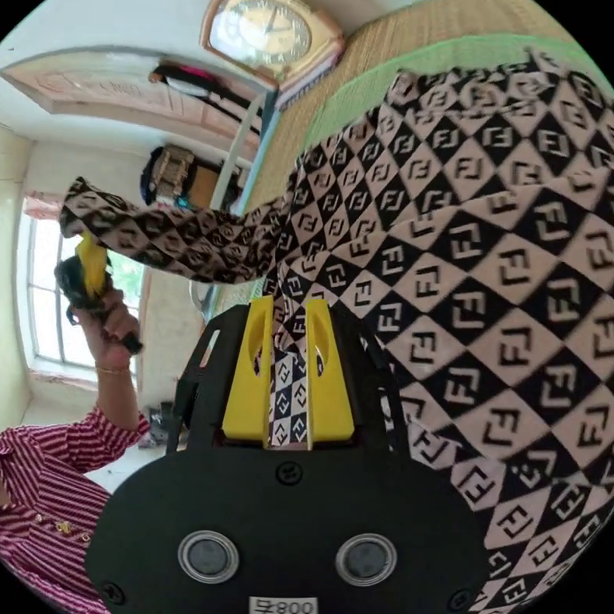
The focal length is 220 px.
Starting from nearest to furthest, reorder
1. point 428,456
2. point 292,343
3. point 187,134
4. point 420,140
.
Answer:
point 428,456 → point 420,140 → point 292,343 → point 187,134

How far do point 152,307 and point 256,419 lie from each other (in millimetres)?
3370

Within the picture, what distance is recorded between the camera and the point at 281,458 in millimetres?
48

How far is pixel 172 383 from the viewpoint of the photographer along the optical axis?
313.8cm

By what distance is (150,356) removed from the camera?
9.358 feet

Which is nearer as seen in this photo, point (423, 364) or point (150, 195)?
point (423, 364)

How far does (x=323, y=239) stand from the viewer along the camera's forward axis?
11.59 inches

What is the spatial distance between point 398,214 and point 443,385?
6.58 inches

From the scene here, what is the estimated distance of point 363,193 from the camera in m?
0.245

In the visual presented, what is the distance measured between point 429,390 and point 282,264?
24.2cm

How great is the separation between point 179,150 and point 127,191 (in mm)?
1067

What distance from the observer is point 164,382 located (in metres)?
3.077

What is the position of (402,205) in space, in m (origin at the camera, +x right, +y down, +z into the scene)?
(0.101, -0.104, 0.200)

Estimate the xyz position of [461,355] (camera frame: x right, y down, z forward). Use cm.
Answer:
(11.4, 3.5, 13.5)

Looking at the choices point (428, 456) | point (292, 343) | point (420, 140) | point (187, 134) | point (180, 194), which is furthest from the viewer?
point (180, 194)

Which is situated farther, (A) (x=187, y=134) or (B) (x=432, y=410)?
(A) (x=187, y=134)

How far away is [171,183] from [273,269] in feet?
6.417

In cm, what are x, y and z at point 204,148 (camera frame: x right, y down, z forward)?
(-85.0, -136.4, 143.8)

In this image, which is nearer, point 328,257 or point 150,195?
point 328,257

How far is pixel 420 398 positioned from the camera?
0.151 metres

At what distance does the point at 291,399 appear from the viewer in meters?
0.282

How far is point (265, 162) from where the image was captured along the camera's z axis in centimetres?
59.5

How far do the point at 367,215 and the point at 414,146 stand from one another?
99mm
